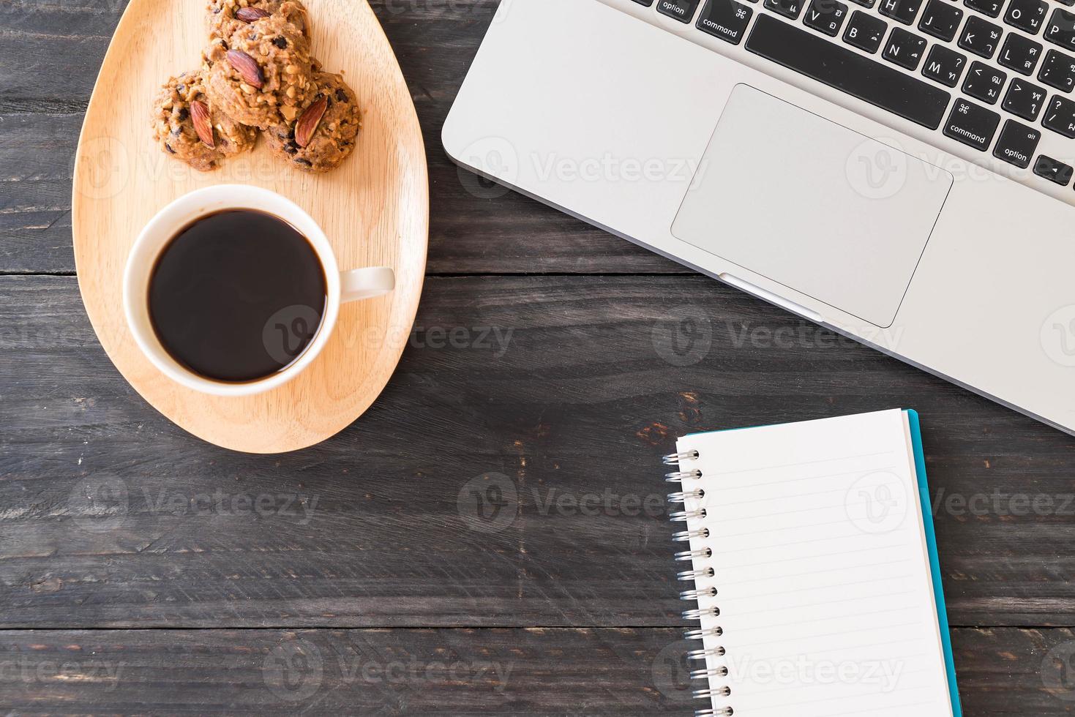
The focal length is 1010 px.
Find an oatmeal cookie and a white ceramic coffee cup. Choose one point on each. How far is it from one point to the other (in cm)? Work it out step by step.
Oatmeal cookie: pixel (260, 73), depth ≈ 43.1 cm
White ceramic coffee cup: pixel (238, 201), depth ≈ 42.8 cm
Gap across the image ≈ 5.6 cm
Depth gap = 43.1 - 42.8 = 0.3 cm
Distance = √(gap across the image² + depth gap²) = √(5.6² + 0.3²) = 5.6 cm
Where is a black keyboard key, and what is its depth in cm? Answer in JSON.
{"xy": [847, 71], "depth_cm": 46.8}
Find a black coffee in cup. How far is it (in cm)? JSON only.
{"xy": [236, 295], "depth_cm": 44.2}
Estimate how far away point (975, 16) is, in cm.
46.4
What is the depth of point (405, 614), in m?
0.49
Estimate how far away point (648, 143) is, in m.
0.47
